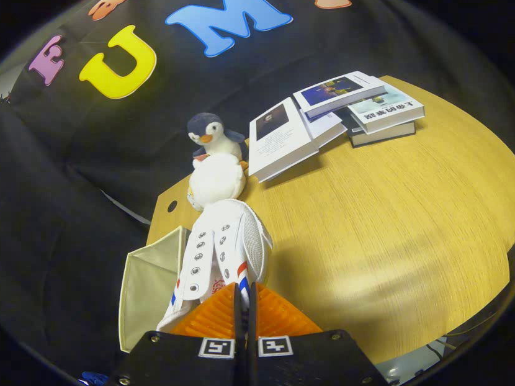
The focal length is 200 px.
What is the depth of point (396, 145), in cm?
34.0
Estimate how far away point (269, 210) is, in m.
0.454
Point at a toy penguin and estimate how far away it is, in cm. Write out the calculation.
Pixel: (210, 135)
Endpoints: (193, 141), (244, 141)
Size in pixels = 244 - 193 = 51 px
Physical size ≈ 14.4 cm
Depth = focal length · physical size / size in pixels = 200 · 14.4 / 51 = 56.5 cm
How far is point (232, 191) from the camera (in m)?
0.492
